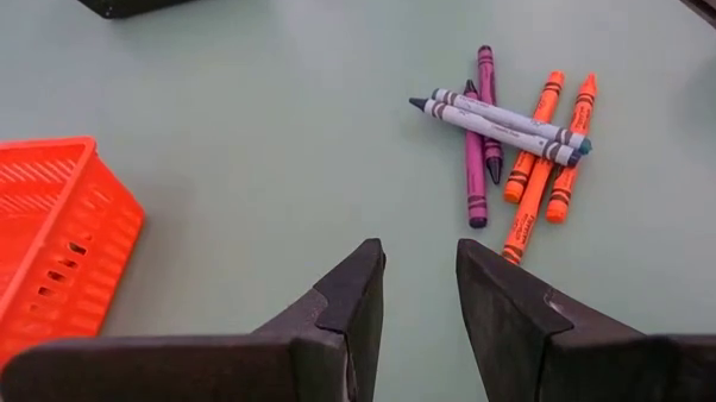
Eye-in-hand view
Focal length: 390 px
Q1. Gripper pointing at the orange crayon located at (551, 93) with under 5 cm of offset from its axis? (yes/no)
A1. no

Q2. how much left or right till im lined up with the orange basket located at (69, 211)
A2. left by 14.9 cm

Q3. How far in front of the tool tip does the orange crayon located at (551, 93) sit along the approach axis, ignoring sideways offset?
A3. around 11.2 cm

Q4. Going 10 cm along the direction the fingers point: short of the orange basket still? (yes/no)
A4. no

